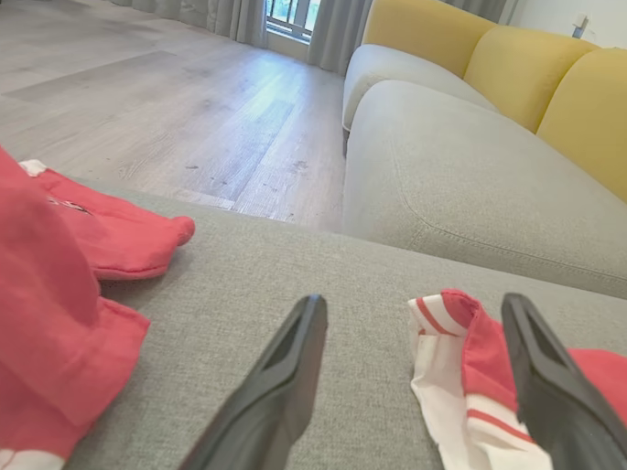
Where along the depth axis is the spot at pixel (286, 209), counting from the camera? Answer: about 1.24 m
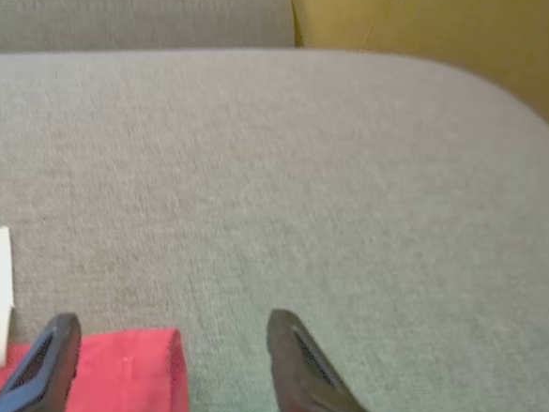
Where along the depth axis is the spot at pixel (319, 310), counting from the camera? Answer: about 0.17 m
